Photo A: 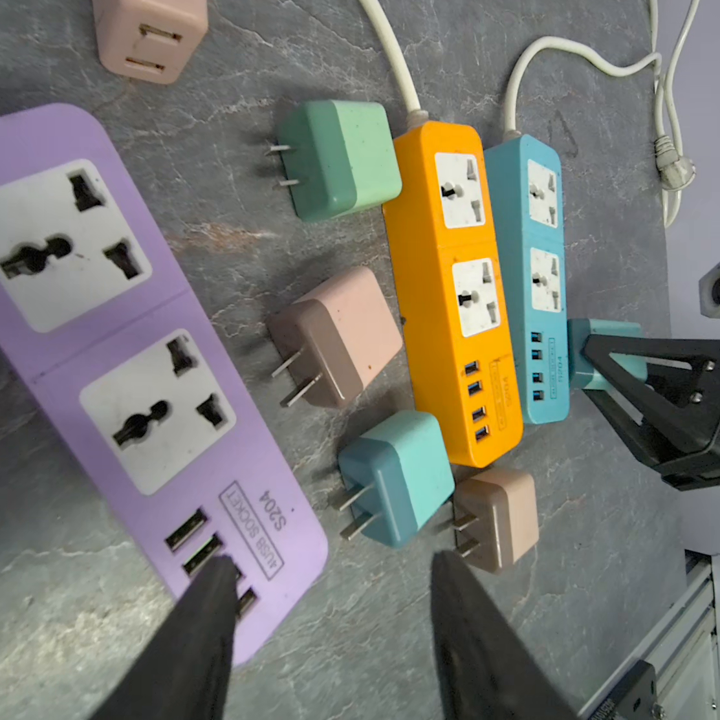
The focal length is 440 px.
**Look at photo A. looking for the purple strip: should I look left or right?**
Left

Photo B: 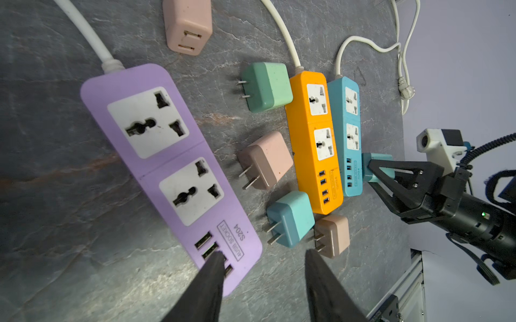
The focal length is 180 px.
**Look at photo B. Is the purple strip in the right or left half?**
Left

